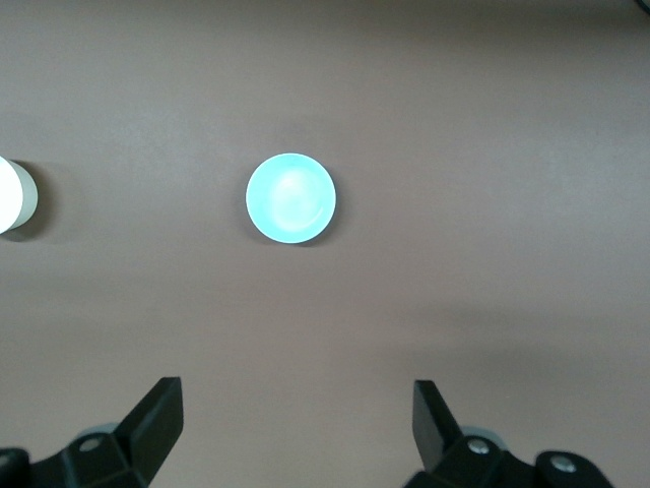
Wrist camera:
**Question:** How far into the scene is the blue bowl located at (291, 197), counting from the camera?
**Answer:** 22.0 inches

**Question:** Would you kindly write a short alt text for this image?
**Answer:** A robot gripper's view of a light blue bowl-like object and a white object on a plain surface.

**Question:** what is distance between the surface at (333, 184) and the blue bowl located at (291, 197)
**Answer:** 2.5 inches

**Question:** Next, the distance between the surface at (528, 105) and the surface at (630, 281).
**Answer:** 11.7 inches

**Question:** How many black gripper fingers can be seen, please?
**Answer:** Two gripper fingers.

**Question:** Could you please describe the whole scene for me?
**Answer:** A round, light blue object that looks like a bowl sits on a plain greyish-beige surface, with a white rounded object partly cut off at the left edge. Two black gripper fingers reach in from the bottom corners, and a small bit of something dark shows in the top right corner.

